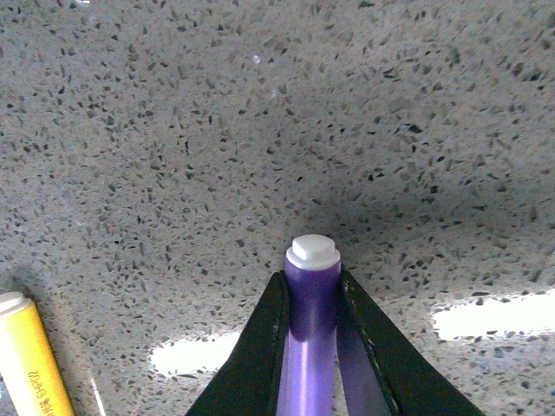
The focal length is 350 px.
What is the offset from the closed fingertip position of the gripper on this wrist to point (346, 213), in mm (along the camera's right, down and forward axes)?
(12, -21, 1)

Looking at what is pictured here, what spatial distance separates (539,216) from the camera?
0.093 metres

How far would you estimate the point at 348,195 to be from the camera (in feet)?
0.331

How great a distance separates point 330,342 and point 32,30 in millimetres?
129

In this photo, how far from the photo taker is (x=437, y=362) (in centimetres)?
10.9

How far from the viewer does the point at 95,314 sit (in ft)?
0.427

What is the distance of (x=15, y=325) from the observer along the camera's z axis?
124 mm

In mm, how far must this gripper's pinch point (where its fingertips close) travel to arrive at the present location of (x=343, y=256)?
14

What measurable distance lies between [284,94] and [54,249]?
0.099 meters

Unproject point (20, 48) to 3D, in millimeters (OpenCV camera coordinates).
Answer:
(-81, -52, 108)

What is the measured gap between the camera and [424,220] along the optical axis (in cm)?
9.9

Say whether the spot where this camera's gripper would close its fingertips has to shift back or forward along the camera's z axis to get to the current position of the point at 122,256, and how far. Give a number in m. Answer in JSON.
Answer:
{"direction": "forward", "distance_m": 0.018}

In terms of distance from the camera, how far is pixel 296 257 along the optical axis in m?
0.091

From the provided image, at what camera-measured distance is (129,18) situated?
0.098 meters

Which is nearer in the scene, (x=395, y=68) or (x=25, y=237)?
(x=395, y=68)

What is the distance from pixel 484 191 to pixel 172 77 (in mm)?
94

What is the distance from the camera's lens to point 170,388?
13.5 centimetres

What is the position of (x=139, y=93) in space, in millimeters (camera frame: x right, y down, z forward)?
(-41, -36, 103)

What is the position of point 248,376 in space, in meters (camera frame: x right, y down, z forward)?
(-0.005, 0.029, 0.061)

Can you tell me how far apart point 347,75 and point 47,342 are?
147 mm

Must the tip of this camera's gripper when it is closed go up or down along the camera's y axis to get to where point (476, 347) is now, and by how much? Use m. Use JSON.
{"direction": "down", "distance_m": 0.020}

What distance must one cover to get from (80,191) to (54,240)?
0.024m

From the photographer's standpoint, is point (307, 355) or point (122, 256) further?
point (122, 256)

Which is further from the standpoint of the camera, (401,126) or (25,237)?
(25,237)

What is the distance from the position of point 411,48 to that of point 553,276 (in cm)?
7.4
